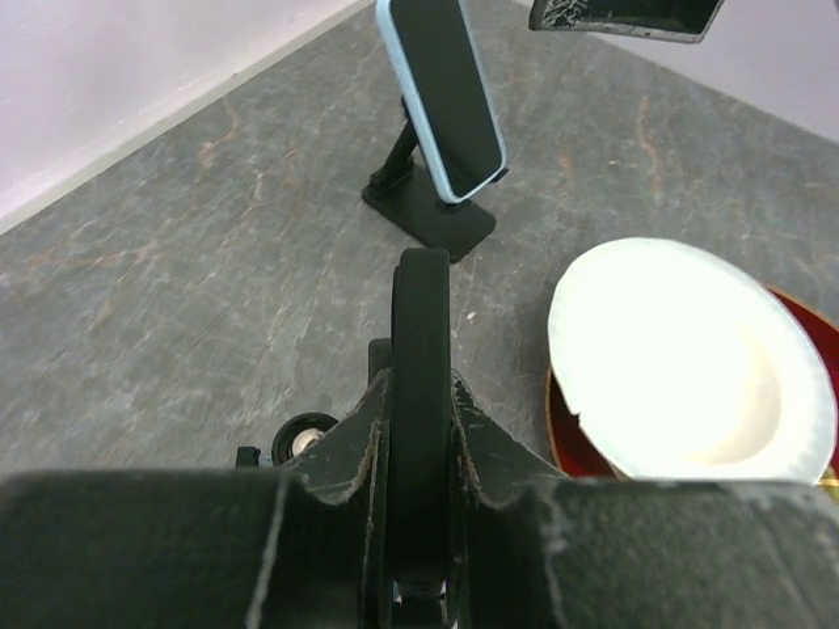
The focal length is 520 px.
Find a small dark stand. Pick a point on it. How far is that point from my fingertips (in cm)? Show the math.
Where the fingertips would meet: at (421, 380), depth ≈ 14.9 cm
Small dark stand: at (400, 193), depth ≈ 47.9 cm
Ahead = object depth − fingertip depth = 47.9 − 14.9 = 33.0 cm
Right of the fingertips ≈ -2.3 cm
Down from the fingertips ≈ -13.3 cm
Straight-line distance = √(ahead² + right² + down²) = √(33.0² + (-2.3)² + (-13.3)²) = 35.7 cm
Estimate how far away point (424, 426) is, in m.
0.10
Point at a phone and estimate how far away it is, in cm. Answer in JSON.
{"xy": [426, 33], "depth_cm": 35.1}
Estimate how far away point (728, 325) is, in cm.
39.2
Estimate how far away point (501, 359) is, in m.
0.41
